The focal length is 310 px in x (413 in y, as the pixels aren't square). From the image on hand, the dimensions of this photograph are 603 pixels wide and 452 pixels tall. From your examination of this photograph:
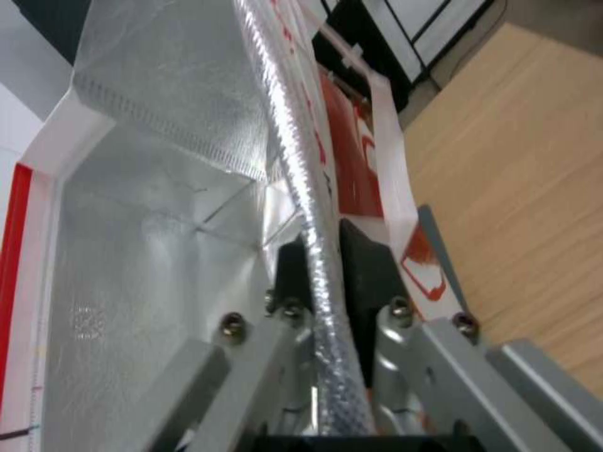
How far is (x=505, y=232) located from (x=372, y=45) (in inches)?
92.62

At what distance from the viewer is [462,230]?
40.4cm

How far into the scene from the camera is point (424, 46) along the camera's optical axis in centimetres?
243.3

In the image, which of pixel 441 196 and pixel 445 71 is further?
pixel 445 71

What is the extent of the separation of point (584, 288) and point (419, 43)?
2548 mm

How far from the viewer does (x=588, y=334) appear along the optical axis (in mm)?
244

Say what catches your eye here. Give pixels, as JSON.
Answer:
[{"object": "white handle", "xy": [390, 156]}]

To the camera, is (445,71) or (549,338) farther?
(445,71)

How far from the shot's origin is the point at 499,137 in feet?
1.430

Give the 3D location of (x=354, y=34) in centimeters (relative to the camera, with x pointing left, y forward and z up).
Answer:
(-41.3, 235.9, 113.4)

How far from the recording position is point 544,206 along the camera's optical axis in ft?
1.075

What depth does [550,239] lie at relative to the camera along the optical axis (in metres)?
0.305

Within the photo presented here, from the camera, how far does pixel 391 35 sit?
2.393 metres

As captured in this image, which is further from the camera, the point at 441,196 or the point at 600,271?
the point at 441,196

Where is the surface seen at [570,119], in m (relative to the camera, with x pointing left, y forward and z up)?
(-0.320, 0.358, 0.098)

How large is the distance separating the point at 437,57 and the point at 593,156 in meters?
2.510

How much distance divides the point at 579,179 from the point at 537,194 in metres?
0.037

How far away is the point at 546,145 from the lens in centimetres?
36.6
